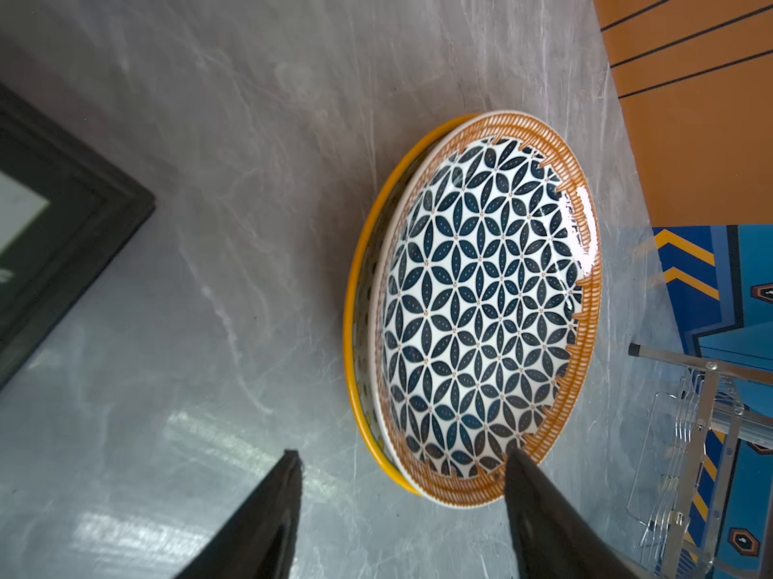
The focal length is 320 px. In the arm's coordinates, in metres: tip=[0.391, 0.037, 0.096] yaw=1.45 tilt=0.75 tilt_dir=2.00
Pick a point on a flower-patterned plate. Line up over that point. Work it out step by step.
Flower-patterned plate: pixel (486, 302)
Where the gripper would land: (302, 378)
Gap right in the picture ~ 0.119 m
Gap up in the picture ~ 0.026 m
Picture right, in the arm's axes = (cos(yaw), sin(yaw)) = (cos(1.45), sin(1.45)) = (0.121, 0.993)
Picture up, in the arm's axes = (-sin(yaw), cos(yaw)) = (-0.993, 0.121)
Move = gap right * picture right + gap up * picture up = 0.119 * (0.121, 0.993) + 0.026 * (-0.993, 0.121) = (-0.011, 0.121) m
Target = tip + move = (0.391, 0.037) + (-0.011, 0.121) = (0.380, 0.158) m
Distance to move = sqrt((-0.011)**2 + 0.121**2) = 0.121 m
Lined up before the move (within 0.02 m)? 0.121 >= 0.02, so no
